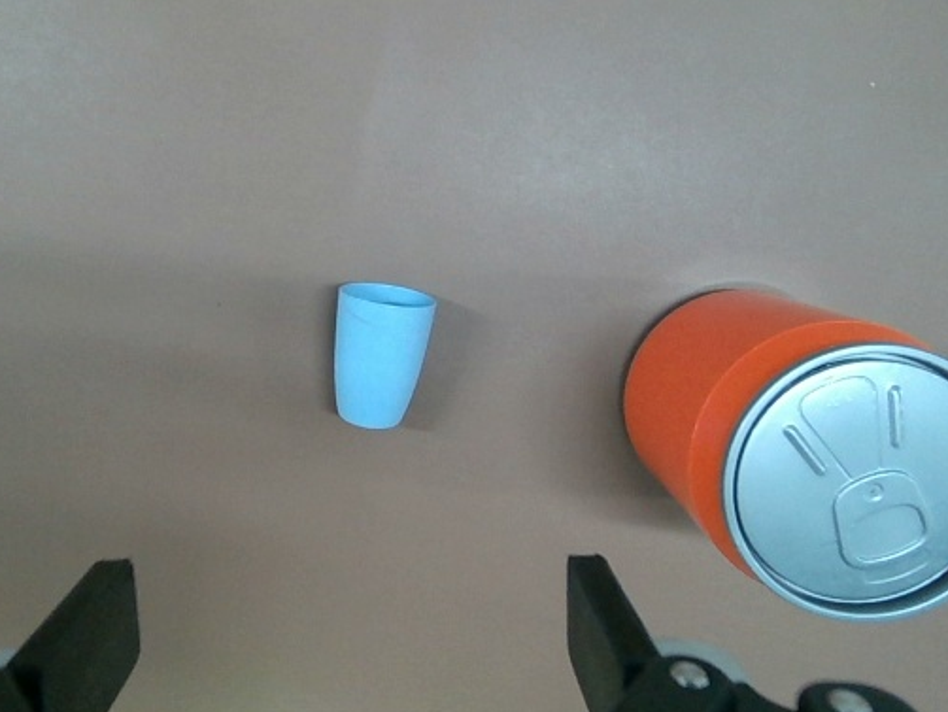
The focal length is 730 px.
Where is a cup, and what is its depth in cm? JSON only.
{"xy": [386, 320], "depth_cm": 56.0}
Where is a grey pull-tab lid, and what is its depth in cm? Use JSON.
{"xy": [863, 461], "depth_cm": 41.3}
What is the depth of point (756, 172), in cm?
59.2
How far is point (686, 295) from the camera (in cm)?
60.9
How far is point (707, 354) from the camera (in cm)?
49.3
